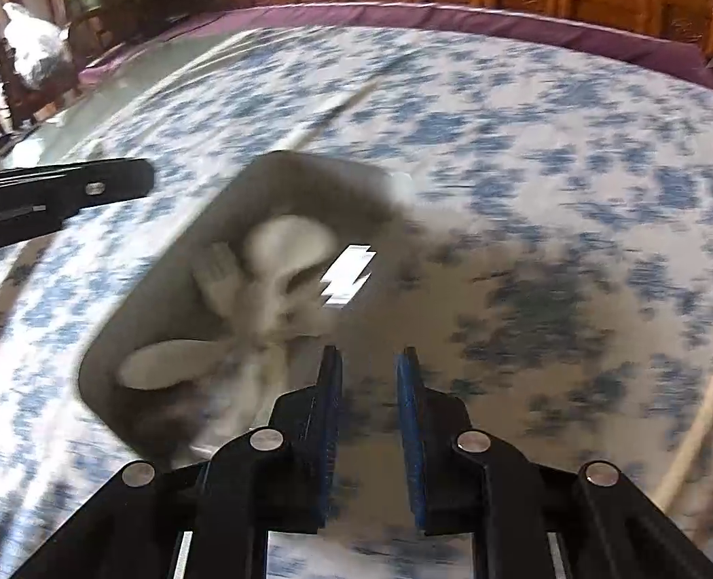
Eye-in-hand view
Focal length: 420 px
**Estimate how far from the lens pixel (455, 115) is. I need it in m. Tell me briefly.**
Roughly 0.377 metres.

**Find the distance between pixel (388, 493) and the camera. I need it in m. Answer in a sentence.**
Its depth is about 0.186 metres.

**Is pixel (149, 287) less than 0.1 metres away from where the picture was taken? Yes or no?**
no

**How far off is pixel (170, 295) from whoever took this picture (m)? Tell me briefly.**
Close to 0.244 metres.

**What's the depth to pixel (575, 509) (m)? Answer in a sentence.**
It's about 0.064 metres away.

